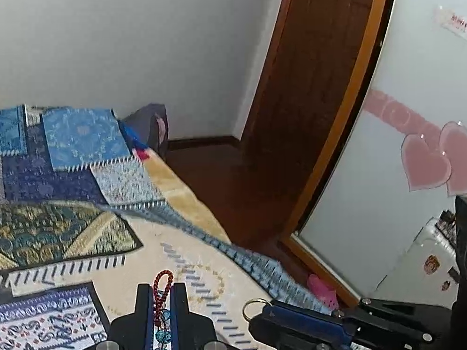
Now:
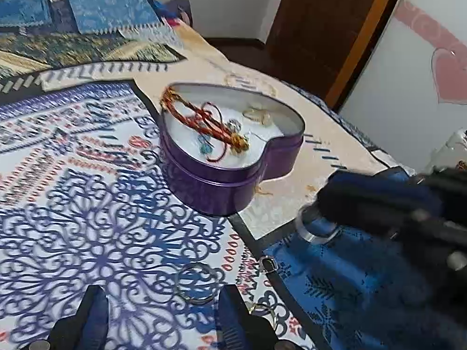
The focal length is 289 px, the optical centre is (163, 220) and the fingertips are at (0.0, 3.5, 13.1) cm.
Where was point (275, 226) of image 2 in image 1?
out of view
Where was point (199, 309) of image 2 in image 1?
out of view
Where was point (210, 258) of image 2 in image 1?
out of view
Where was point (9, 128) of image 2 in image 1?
out of view
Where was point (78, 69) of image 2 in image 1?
[42, 271]
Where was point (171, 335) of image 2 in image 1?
out of view
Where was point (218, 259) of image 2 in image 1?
out of view
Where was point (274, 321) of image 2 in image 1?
out of view
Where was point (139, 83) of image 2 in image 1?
[97, 286]
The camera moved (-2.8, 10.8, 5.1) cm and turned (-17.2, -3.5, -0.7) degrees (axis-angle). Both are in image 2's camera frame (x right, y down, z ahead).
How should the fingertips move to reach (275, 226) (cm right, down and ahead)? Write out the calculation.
Match in image 1: out of view, so can't triangulate
Estimated depth: about 16.1 cm
Right of the camera: about 6.6 cm
Down from the camera: about 0.3 cm
Offset = (right, down, depth) - fingertips = (6.6, 0.3, 16.1) - (0.0, 3.5, 13.1) = (6.6, -3.2, 3.0) cm
Between the fingers? no
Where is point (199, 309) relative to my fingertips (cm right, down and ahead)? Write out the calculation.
Match in image 1: out of view, so can't triangulate
Estimated depth: about 13.2 cm
Right of the camera = (x - centre x) * depth / focal length = (199 - 163) * 13.2 / 289 = 1.6 cm
Down from the camera = (y - centre y) * depth / focal length = (309 - 220) * 13.2 / 289 = 4.1 cm
Offset = (right, down, depth) - fingertips = (1.6, 4.1, 13.2) - (0.0, 3.5, 13.1) = (1.6, 0.6, 0.1) cm
Between the fingers? yes
